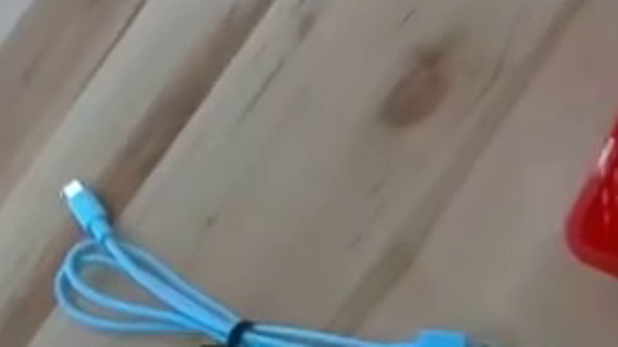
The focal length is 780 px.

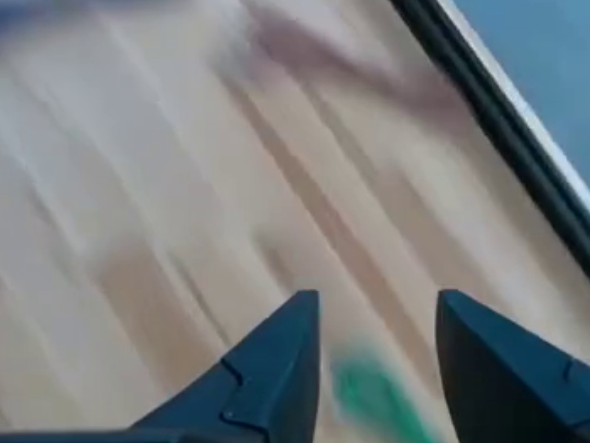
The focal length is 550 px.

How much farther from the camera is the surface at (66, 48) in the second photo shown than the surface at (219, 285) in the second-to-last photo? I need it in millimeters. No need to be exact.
84 mm
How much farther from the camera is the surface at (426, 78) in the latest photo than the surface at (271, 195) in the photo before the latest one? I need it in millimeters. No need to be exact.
106 mm
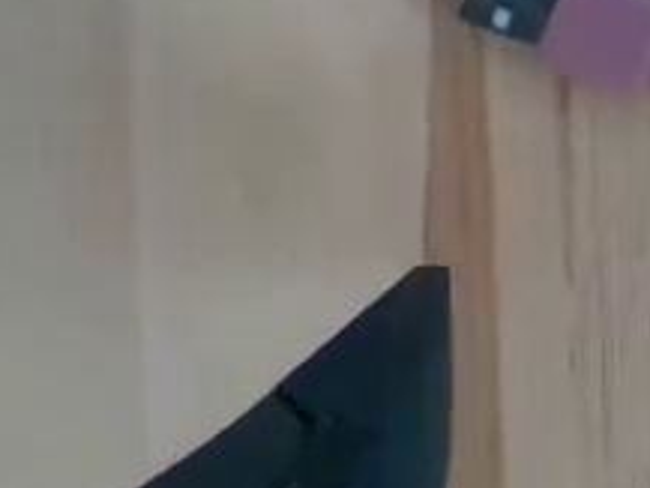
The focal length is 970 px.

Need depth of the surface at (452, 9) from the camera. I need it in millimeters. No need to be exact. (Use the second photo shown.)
390 mm
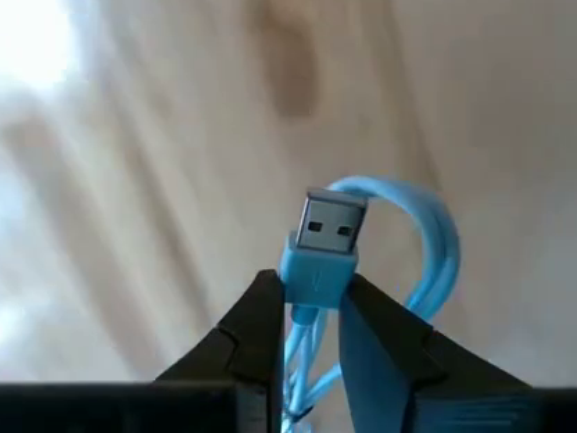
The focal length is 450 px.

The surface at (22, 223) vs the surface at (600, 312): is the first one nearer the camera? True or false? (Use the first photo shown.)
False
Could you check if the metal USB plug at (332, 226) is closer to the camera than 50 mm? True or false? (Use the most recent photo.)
False
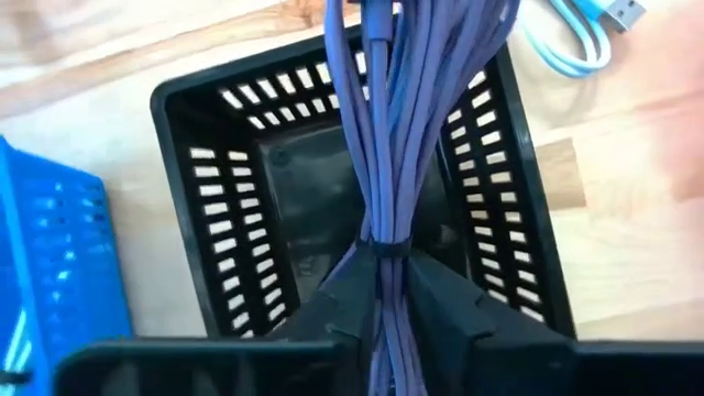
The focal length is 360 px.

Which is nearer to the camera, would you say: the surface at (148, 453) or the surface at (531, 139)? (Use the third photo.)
The surface at (531, 139)
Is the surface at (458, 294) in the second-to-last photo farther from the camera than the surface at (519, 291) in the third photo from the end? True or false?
False
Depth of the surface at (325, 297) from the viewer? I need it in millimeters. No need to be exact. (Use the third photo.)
152 mm
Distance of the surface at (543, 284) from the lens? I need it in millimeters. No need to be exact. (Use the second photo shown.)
370 mm
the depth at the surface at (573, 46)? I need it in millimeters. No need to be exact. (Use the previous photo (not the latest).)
90 mm
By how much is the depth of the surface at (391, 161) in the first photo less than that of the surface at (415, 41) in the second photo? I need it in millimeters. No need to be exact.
116 mm
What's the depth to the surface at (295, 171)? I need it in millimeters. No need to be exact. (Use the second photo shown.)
365 mm
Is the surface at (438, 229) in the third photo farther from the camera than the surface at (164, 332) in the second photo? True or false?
False
